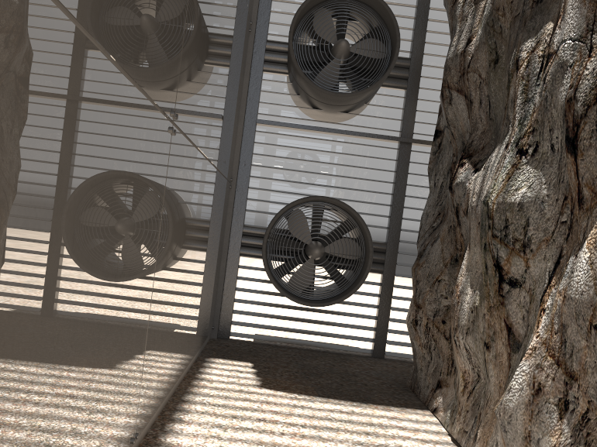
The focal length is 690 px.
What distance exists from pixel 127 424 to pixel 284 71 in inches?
304

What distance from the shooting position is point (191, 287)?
24.5ft

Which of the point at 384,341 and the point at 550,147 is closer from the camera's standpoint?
the point at 550,147

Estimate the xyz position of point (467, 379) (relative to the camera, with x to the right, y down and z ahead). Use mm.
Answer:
(1696, 1562, 6882)

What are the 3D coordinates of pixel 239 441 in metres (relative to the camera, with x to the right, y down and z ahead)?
(-0.51, 1.88, 5.87)

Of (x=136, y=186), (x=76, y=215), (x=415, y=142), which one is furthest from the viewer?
(x=415, y=142)

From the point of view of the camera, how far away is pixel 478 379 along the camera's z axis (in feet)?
22.1

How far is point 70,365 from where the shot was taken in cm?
311

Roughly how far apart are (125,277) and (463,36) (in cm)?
580

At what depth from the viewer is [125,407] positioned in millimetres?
4550

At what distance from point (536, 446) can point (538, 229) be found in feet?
5.35

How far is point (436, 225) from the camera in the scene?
8.97 m

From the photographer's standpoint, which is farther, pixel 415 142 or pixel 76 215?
pixel 415 142

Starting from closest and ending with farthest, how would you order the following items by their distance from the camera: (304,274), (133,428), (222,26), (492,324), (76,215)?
(76,215) < (133,428) < (492,324) < (222,26) < (304,274)

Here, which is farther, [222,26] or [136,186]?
[222,26]

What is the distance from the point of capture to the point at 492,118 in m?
7.37

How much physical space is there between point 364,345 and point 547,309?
659cm

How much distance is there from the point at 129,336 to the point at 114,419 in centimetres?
52

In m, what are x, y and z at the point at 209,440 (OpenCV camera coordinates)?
(-0.76, 1.85, 5.78)

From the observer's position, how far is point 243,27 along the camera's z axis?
979 cm

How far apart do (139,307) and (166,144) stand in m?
1.17

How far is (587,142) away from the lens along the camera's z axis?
4.65 metres

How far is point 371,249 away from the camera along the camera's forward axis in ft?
32.5
